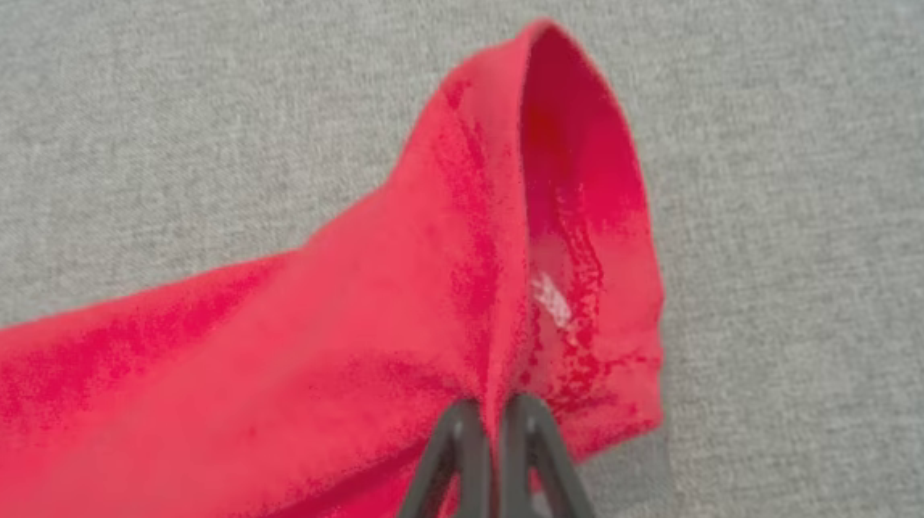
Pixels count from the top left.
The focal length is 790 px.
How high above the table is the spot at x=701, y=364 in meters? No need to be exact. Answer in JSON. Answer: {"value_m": 0.00}
